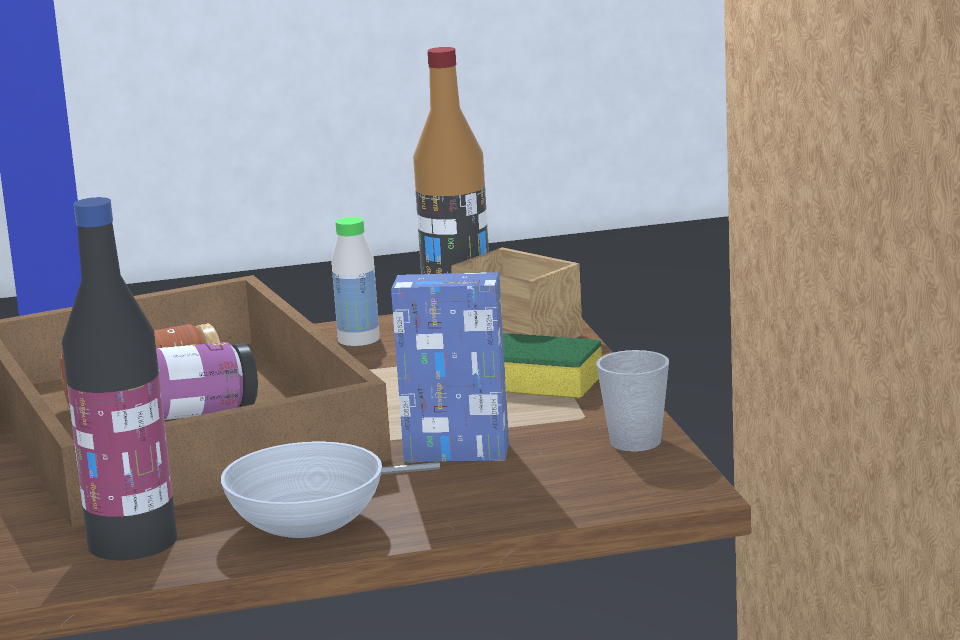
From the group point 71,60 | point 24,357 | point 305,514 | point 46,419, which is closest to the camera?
point 305,514

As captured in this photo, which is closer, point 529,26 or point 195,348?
point 195,348

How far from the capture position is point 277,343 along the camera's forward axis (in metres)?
2.183

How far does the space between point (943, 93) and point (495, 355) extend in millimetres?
454

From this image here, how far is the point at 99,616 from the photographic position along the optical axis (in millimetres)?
1698

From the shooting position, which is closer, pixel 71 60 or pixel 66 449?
pixel 66 449

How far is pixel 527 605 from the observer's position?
3.210m

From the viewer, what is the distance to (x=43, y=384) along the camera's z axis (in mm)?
2189

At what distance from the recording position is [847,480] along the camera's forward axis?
2.149 m

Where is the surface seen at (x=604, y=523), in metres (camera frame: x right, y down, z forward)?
(0.105, 0.172, 1.778)

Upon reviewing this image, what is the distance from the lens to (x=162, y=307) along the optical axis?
222.6 cm

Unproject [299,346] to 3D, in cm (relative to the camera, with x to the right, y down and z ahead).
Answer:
(-18.1, 2.7, 211.1)

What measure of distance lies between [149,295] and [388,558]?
1.962 ft

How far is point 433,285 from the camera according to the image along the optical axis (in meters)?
1.881

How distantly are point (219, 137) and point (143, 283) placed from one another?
0.391 m

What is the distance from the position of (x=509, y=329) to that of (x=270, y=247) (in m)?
2.849

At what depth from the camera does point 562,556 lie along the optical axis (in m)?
1.774
